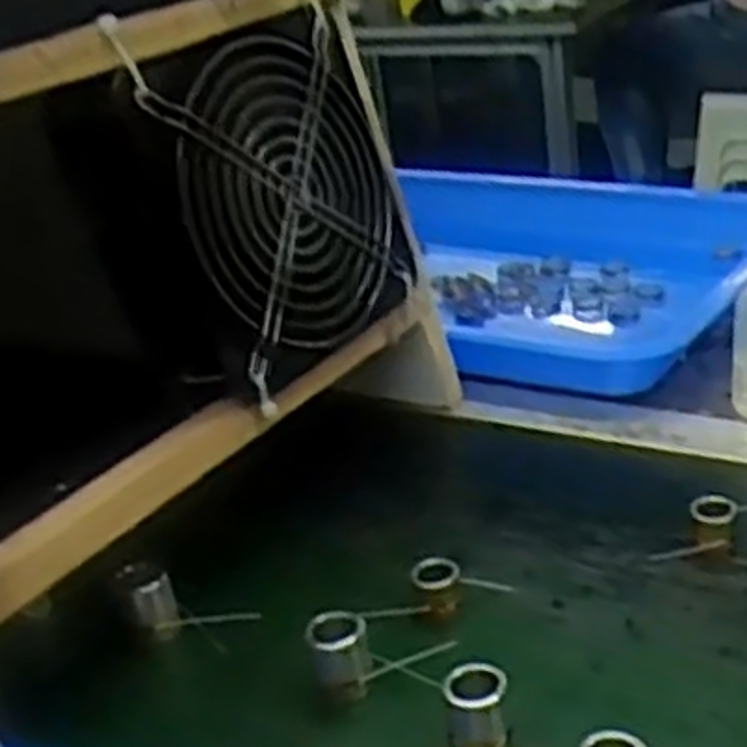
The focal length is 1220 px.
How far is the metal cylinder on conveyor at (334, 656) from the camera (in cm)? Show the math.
Edge pixels: (338, 610), (338, 702)
Physical span ≈ 3.6 cm
Span in pixels = 702 − 610 = 92 px
Depth = focal length × physical span ÷ span in pixels = 1220 × 3.6 ÷ 92 = 47.7 cm
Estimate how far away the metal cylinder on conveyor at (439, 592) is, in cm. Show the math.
Edge pixels: (437, 556), (437, 620)
Physical span ≈ 2.7 cm
Span in pixels = 620 − 556 = 64 px
Depth = focal length × physical span ÷ span in pixels = 1220 × 2.7 ÷ 64 = 51.5 cm
